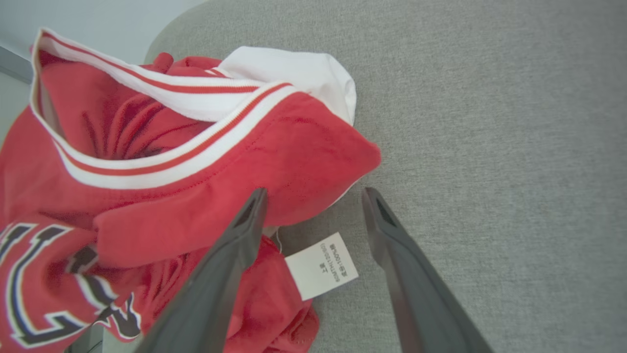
Sliding the white tag over to the grey cushion @ <491, 77> would move it in the image in this vertical direction: up.
Left/right direction to push the white tag to the garment @ <144, 146>: left.
With the white tag as the reference, the grey cushion @ <491, 77> lies to the right in the picture.
Vertical direction in the photo, the white tag to the garment @ <144, 146>: up.
